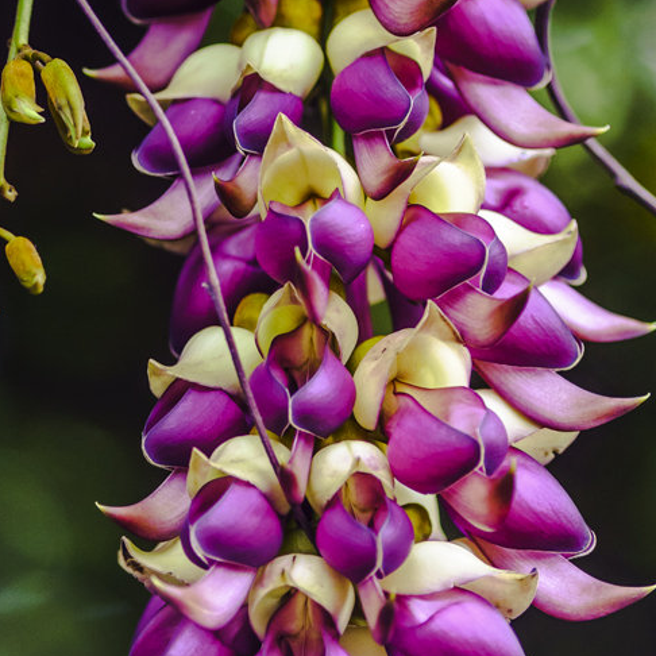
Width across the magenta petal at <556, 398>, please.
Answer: 13 mm
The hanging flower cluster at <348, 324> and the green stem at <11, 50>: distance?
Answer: 107 mm
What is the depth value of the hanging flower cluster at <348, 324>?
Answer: 315 mm
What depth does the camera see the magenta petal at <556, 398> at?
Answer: 328 mm
